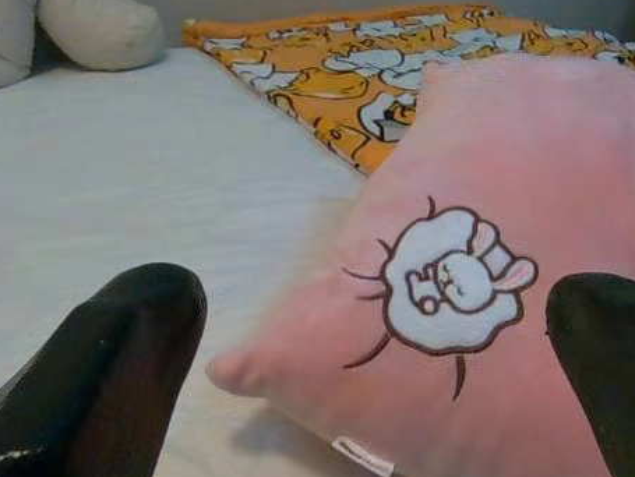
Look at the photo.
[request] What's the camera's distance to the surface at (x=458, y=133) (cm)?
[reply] roughly 35.3 centimetres
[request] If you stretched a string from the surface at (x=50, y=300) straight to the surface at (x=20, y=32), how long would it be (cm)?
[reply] roughly 68.7 centimetres
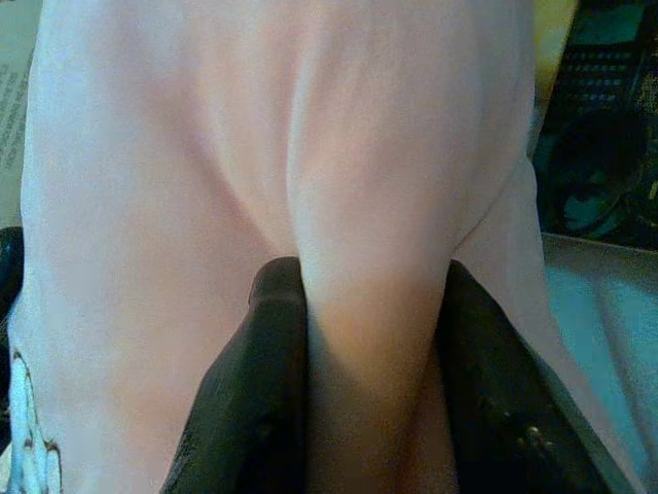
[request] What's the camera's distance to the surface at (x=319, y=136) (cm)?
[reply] roughly 7.7 centimetres
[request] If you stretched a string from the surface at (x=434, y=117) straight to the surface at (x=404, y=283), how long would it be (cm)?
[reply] roughly 2.9 centimetres
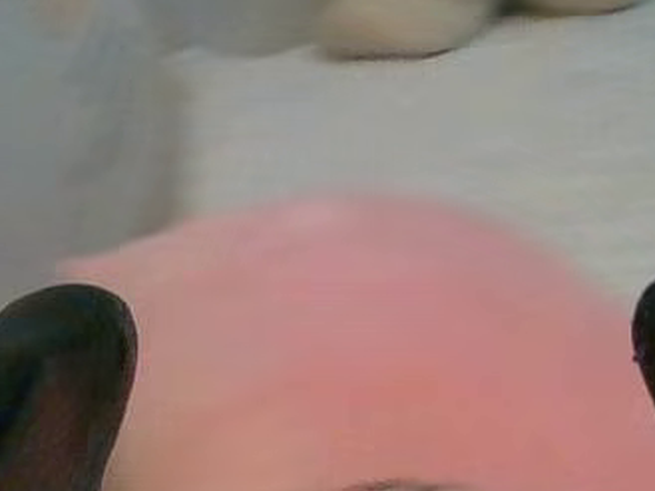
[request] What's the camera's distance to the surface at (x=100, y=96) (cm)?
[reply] roughly 64.0 centimetres
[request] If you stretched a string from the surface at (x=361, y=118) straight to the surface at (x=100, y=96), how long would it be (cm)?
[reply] roughly 32.1 centimetres
